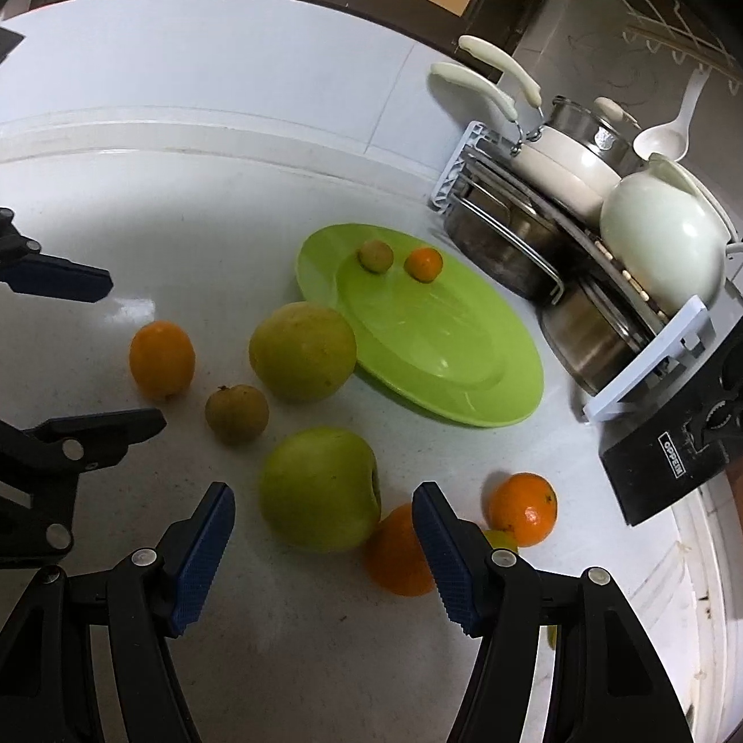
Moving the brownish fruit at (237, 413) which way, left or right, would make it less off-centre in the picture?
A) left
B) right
B
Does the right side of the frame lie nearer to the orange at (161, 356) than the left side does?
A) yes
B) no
B
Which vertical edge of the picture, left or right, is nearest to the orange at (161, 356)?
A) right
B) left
B
